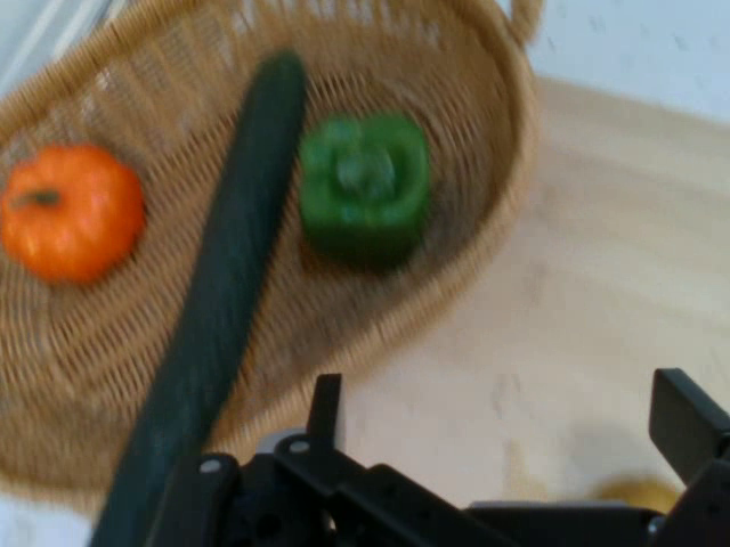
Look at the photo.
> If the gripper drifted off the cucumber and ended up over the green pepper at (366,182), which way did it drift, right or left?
right
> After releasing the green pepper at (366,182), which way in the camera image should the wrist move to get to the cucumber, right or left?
left
